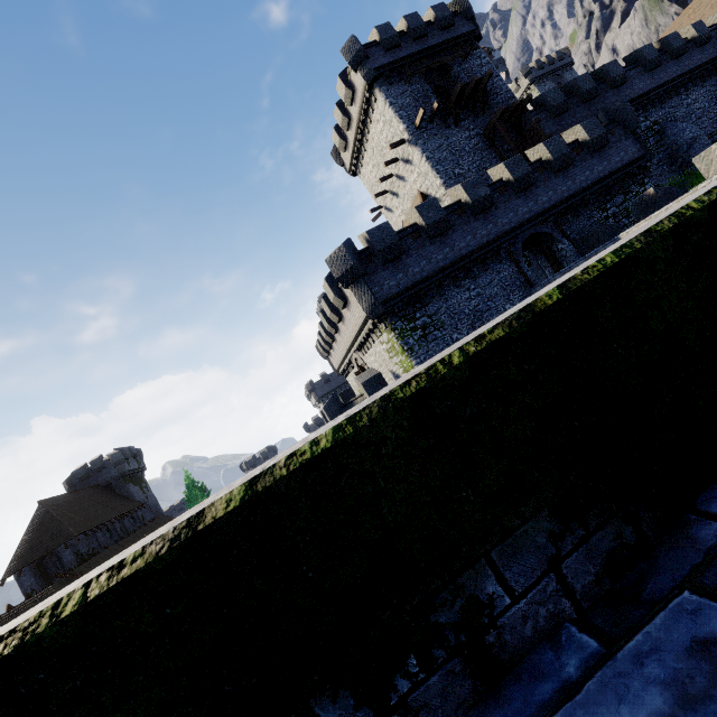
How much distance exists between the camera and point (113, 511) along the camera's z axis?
44562 millimetres

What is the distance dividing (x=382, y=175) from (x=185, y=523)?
34.9m

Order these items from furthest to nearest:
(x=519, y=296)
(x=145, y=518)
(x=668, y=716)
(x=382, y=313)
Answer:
(x=145, y=518) > (x=519, y=296) > (x=382, y=313) > (x=668, y=716)

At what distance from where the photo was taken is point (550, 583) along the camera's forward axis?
1.29m

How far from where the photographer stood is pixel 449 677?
1186mm

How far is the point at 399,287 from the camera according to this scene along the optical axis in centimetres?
1798

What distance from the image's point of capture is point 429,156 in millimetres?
25734

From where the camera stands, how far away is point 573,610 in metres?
1.28

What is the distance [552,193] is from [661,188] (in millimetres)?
5492

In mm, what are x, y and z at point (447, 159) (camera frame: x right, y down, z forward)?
(6428, -14353, 25875)

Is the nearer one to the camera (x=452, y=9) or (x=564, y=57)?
(x=452, y=9)

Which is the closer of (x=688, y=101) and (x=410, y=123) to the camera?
(x=410, y=123)

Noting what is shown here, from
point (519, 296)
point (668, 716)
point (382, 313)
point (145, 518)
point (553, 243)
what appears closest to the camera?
point (668, 716)

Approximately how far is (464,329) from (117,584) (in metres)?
18.7

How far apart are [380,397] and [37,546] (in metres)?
50.8

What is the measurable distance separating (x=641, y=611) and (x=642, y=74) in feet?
131

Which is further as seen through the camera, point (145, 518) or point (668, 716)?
point (145, 518)

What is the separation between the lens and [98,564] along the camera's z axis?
34.5 metres

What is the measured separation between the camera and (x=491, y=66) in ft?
92.1

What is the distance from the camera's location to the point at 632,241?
5.48 feet

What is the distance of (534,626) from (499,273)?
66.6ft

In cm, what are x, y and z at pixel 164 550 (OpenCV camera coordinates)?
(-62, 61, 114)

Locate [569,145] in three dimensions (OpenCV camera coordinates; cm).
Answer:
(1256, -1270, 2133)
